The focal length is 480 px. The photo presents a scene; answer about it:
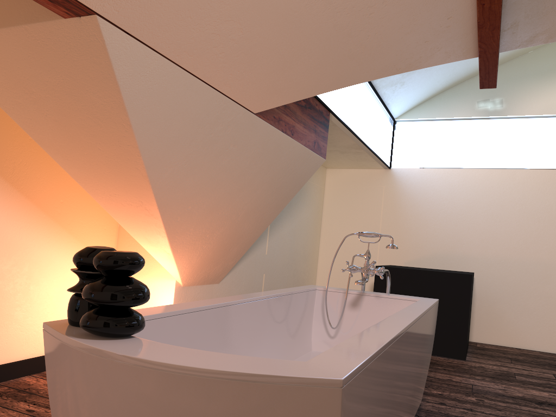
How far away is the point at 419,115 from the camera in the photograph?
572 cm

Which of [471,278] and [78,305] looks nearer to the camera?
[78,305]

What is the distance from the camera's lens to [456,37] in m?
2.48

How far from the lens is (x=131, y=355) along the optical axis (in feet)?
3.21

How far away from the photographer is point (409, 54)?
2.49 m

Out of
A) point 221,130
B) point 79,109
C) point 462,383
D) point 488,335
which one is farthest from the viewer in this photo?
point 488,335

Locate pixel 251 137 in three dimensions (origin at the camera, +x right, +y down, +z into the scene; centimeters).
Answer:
(-14, -49, 259)

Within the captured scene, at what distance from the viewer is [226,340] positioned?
1.94 metres

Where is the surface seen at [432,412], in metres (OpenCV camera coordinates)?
(0.90, 1.08, 2.81)

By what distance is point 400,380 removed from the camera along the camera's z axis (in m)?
1.66

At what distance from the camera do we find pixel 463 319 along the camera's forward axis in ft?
14.2

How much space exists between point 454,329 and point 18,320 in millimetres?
3489

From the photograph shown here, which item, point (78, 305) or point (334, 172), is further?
point (334, 172)

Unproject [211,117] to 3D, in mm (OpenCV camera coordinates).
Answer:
(-307, -511, 2220)

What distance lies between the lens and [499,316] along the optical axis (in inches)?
205

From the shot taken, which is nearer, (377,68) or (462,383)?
(377,68)

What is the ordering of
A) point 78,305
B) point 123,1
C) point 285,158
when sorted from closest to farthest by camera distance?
point 78,305 < point 123,1 < point 285,158

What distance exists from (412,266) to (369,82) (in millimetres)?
2195

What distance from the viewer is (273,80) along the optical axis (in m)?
2.23

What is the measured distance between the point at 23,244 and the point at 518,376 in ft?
12.3

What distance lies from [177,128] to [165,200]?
1.51 feet

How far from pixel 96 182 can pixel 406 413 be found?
1.78 m

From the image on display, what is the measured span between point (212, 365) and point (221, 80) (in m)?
1.43
